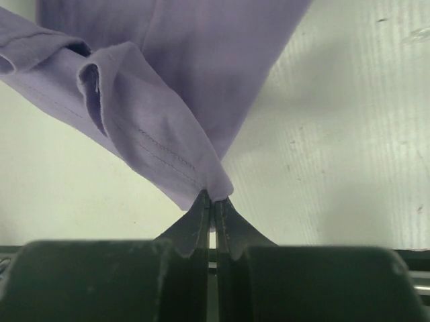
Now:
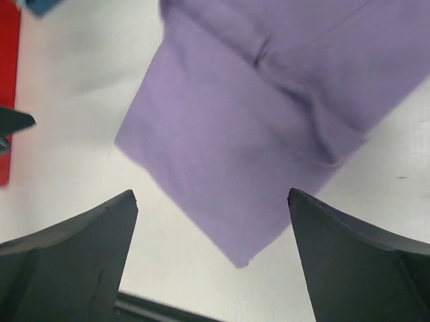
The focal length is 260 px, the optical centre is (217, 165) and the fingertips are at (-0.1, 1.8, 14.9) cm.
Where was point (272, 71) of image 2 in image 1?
out of view
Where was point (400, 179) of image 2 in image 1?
[380, 23]
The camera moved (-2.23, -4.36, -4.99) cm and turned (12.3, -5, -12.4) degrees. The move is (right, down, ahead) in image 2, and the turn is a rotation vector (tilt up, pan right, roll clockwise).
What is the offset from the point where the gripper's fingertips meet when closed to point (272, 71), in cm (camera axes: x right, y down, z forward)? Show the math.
In image 1: out of view, so can't triangulate
Depth by eye ≈ 25.7 cm
Right of the camera = (x - centre x) × depth / focal length = (272 - 217) × 25.7 / 260 = 5.4 cm
Down from the camera = (y - centre y) × depth / focal length = (71 - 165) × 25.7 / 260 = -9.3 cm
From the fingertips = (right, down, depth) - fingertips = (5.4, -9.3, 25.7) - (-0.1, 1.8, 14.9) = (5.5, -11.1, 10.8) cm
Is that point where the fingertips would close? no
